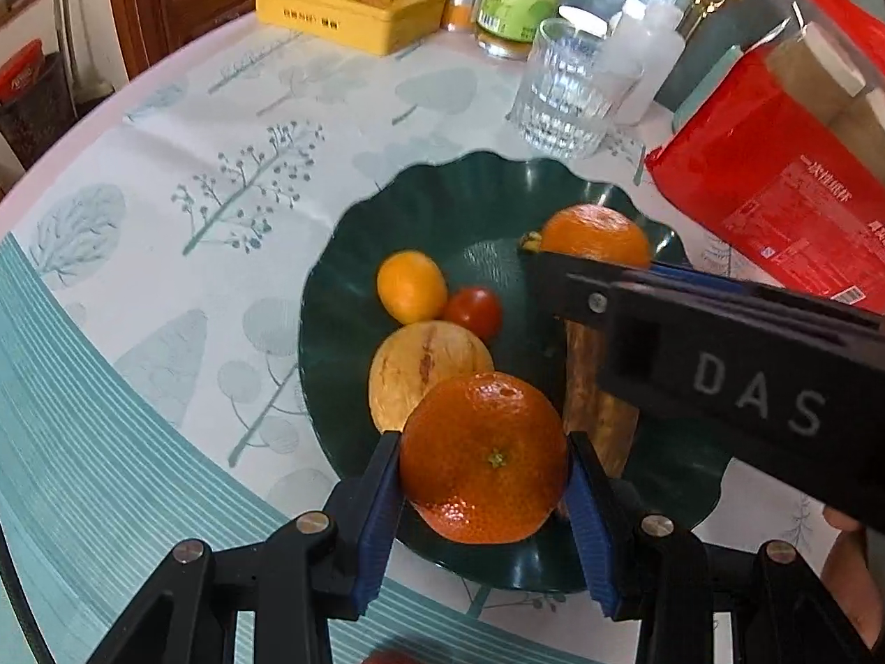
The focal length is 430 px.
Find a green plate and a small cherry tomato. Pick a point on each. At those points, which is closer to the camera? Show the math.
Green plate: at (467, 213), depth ≈ 24.1 cm
Small cherry tomato: at (474, 307), depth ≈ 19.5 cm
Depths: 19.5 < 24.1
Closer to the camera: small cherry tomato
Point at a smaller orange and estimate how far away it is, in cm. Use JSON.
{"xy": [591, 232], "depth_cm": 13.3}
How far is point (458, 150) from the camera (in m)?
0.279
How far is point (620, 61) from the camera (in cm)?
29.9
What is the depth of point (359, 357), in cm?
18.7
